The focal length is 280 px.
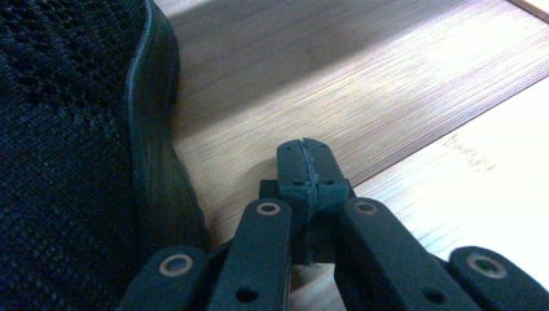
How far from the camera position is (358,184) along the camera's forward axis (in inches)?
4.43

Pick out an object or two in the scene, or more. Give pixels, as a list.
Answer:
- black mesh shoe [66, 144]

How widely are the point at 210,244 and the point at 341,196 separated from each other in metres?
0.049

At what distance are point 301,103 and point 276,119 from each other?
0.015 metres

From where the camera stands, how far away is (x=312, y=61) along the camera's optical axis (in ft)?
0.480

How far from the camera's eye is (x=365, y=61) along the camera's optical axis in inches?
5.58

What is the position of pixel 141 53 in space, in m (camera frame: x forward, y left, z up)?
(0.114, 0.054, 0.042)

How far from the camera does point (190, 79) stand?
0.495 feet

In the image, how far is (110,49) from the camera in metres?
0.101

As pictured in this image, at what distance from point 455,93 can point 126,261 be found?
0.144m

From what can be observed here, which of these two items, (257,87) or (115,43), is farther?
(257,87)

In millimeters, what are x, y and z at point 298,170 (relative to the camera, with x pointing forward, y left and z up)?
(82, -7, -4)

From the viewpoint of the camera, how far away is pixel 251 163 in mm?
122

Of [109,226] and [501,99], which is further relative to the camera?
[501,99]

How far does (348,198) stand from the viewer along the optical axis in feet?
0.246

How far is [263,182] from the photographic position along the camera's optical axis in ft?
0.286

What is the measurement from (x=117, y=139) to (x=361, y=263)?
0.261 ft

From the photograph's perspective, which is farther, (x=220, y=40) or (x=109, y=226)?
(x=220, y=40)
